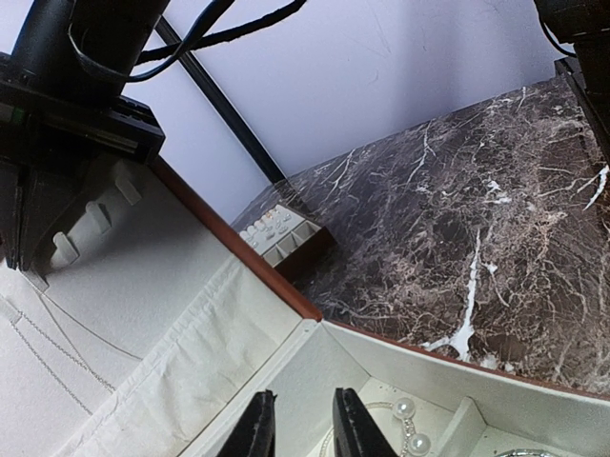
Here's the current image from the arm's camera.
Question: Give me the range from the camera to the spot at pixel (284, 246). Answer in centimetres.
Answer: 39.4

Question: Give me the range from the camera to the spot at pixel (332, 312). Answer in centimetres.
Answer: 26.9

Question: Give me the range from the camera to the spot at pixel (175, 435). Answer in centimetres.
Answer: 14.0

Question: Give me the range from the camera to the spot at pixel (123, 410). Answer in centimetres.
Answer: 13.7

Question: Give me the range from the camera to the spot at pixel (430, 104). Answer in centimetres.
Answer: 54.9

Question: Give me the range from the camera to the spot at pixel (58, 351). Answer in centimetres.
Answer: 13.4

